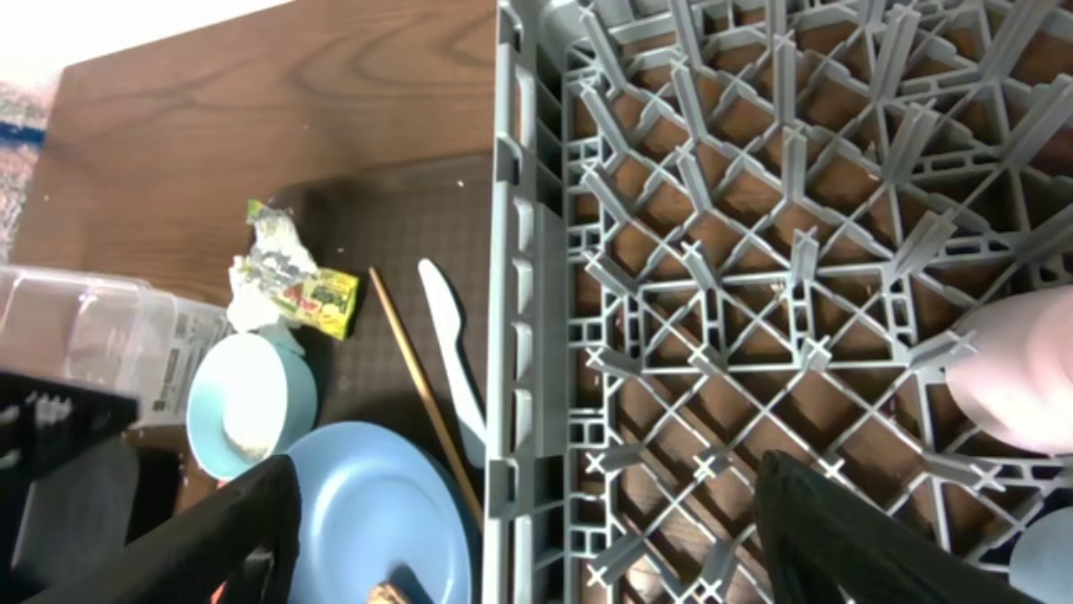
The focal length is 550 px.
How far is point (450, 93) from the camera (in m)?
0.483
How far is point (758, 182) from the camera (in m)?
0.351
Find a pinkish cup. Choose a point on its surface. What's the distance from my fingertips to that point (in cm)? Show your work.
Where the fingertips would meet: at (530, 499), depth ≈ 9.5 cm
Pinkish cup: at (1023, 386), depth ≈ 20.5 cm
Ahead = object depth − fingertip depth = 20.5 − 9.5 = 11.0 cm
Right of the fingertips ≈ 18.8 cm
Down from the fingertips ≈ -0.2 cm
Distance = √(ahead² + right² + down²) = √(11.0² + 18.8² + (-0.2)²) = 21.8 cm
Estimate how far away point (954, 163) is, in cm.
30.2
